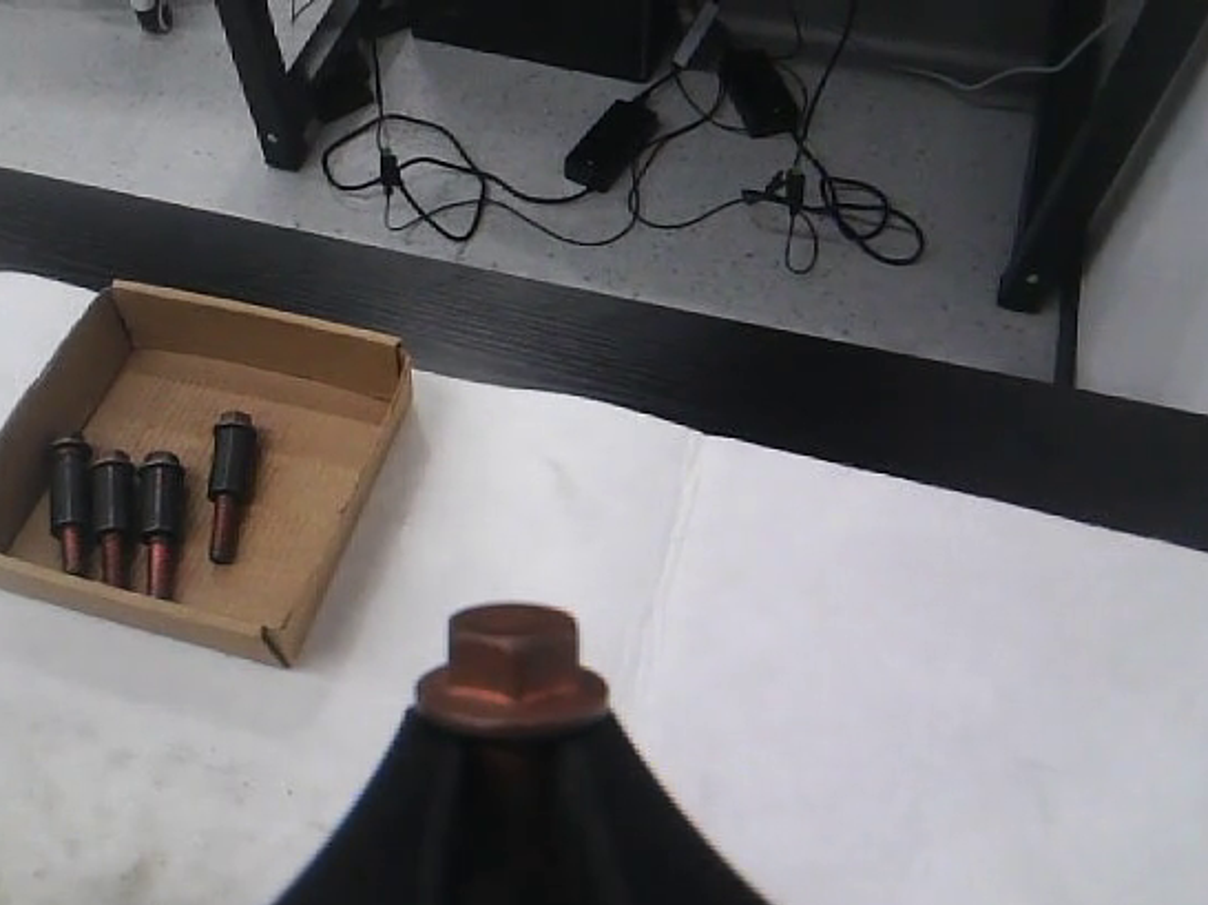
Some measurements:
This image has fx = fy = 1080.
How wide must the gripper open to fit around the cardboard box?
Around 17 centimeters across.
Which object lies further away from the lens, the cardboard box or the copper bolt?
The cardboard box is the farther one.
Judging from the image, how far is the cardboard box at [337, 505] from the copper bolt at [509, 667]?
roughly 40 centimeters
